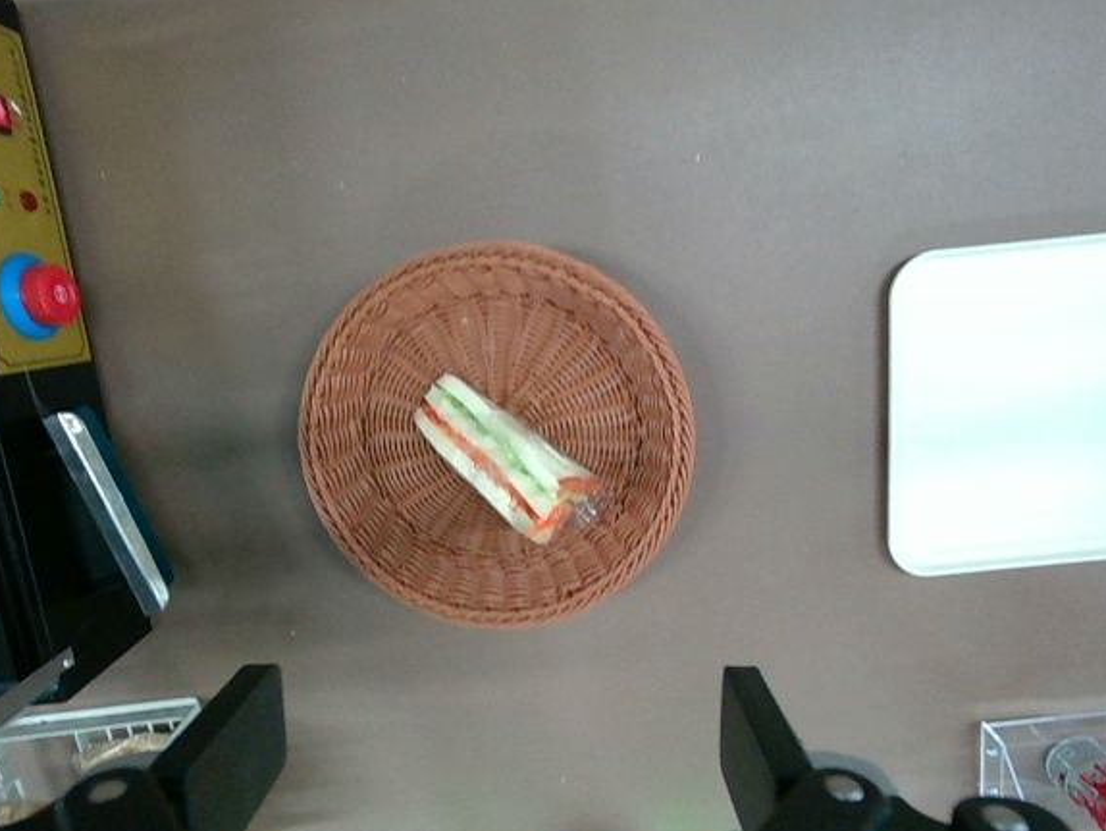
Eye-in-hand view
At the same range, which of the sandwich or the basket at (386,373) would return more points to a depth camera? the basket
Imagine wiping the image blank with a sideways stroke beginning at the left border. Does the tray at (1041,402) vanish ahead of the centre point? no
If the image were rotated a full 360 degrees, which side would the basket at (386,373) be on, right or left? left
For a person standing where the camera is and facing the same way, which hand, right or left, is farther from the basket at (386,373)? right
